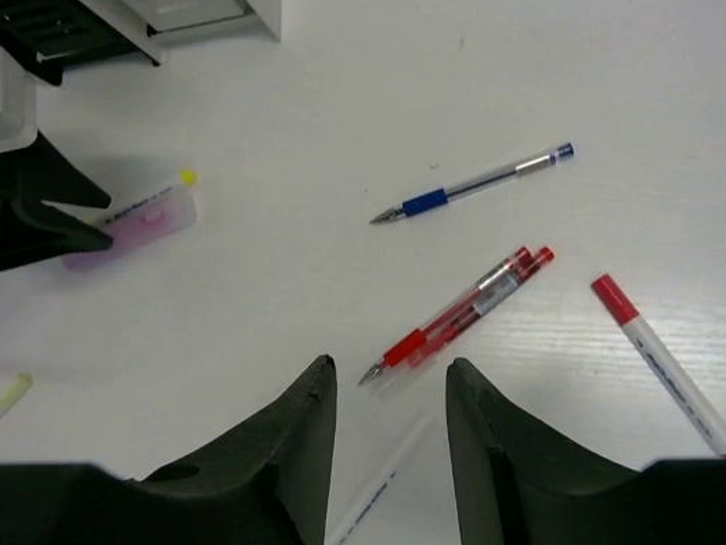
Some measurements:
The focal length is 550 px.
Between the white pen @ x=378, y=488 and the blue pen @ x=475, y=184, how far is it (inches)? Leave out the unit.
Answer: 8.1
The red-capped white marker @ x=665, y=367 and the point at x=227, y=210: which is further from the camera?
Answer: point at x=227, y=210
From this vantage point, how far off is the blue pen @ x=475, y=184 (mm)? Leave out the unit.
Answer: 354
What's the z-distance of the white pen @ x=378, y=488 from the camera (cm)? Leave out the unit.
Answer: 34.3
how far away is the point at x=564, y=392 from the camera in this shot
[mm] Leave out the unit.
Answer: 316
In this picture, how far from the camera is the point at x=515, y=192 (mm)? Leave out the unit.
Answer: 346
